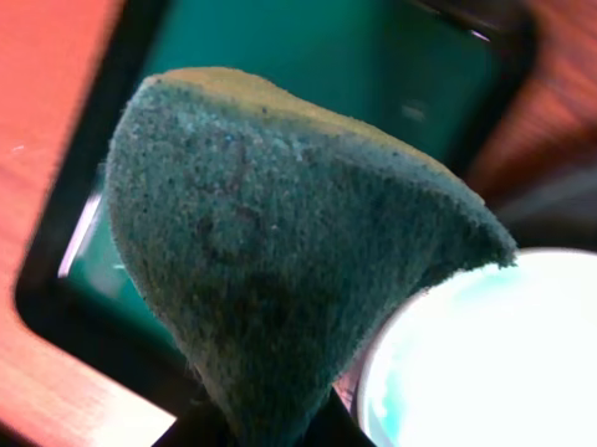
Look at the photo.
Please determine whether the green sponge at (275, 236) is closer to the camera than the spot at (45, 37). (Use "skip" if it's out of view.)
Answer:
Yep.
